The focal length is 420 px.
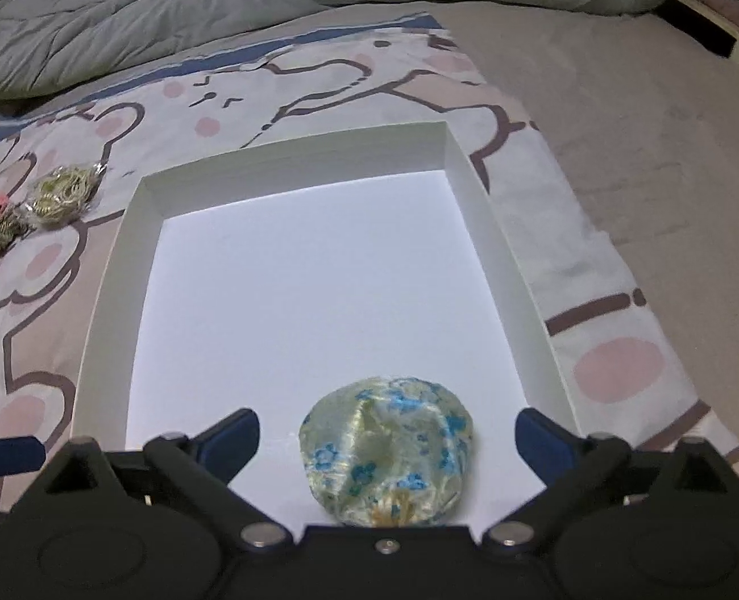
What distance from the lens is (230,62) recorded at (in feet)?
1.737

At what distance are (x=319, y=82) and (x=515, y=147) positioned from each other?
257mm

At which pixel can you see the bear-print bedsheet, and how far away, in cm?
(580,254), 27.9 cm

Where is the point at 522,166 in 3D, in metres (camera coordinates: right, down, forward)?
(0.133, -0.118, 0.341)

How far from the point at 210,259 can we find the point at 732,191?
1.906 ft

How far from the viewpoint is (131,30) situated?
0.563 meters

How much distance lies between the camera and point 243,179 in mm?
339

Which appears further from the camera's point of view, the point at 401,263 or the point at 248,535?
the point at 401,263

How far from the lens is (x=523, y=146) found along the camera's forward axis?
1.148ft

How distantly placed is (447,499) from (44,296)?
37.8cm

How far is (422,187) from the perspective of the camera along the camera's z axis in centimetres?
34.4

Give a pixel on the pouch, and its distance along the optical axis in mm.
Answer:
(387, 449), 192 mm

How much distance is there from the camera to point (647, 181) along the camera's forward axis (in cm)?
37.3

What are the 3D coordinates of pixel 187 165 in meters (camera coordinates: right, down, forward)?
(-0.154, -0.114, 0.320)

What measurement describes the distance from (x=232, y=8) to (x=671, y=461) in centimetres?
83.0

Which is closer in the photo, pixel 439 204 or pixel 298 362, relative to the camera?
pixel 298 362

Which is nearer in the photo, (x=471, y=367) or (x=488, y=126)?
(x=471, y=367)

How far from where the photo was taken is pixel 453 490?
0.609 feet

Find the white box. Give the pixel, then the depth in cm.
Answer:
[109,278], 26.3 cm

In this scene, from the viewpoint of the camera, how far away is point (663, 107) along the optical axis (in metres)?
0.455
